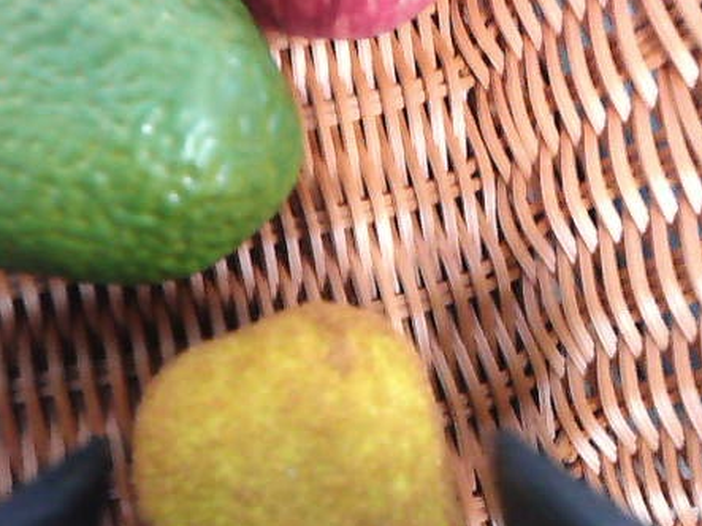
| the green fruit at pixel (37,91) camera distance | 3.9 inches |
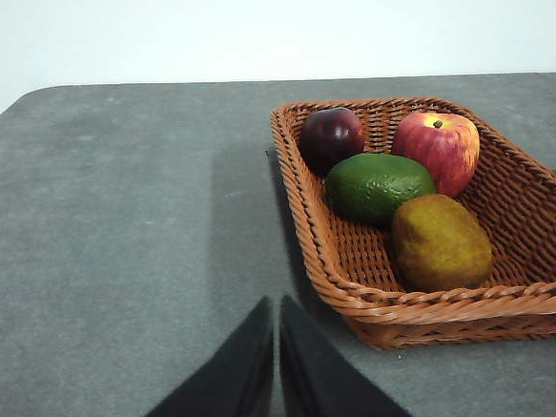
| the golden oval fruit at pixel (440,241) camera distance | 10.3 inches |
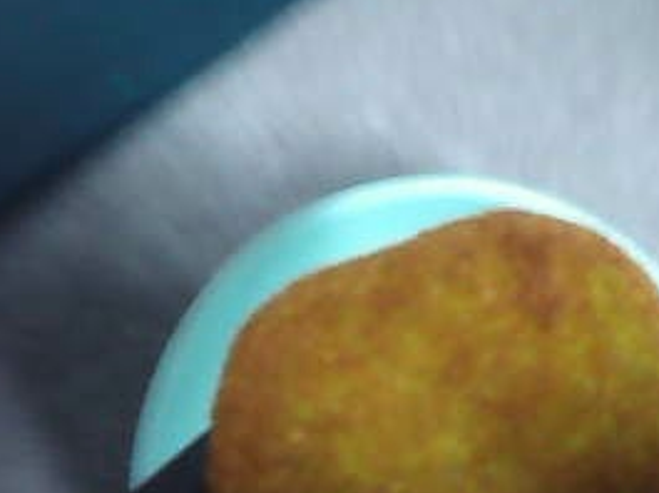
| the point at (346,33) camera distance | 12.0 inches |
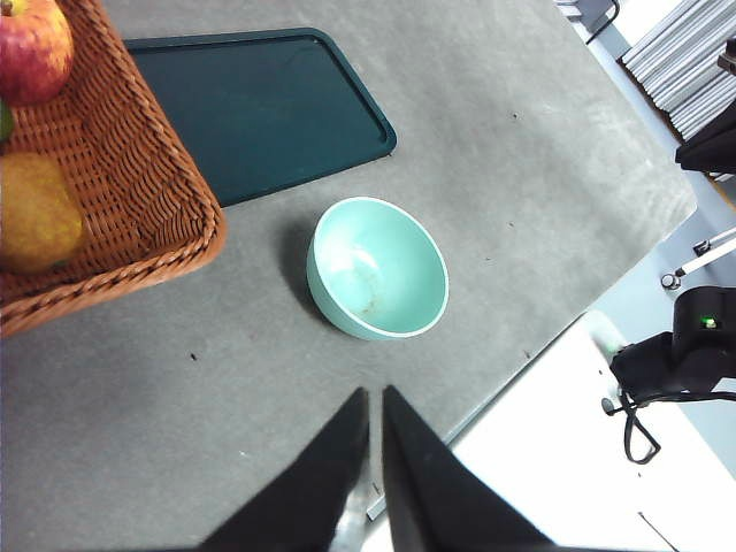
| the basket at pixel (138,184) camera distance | 14.1 inches |
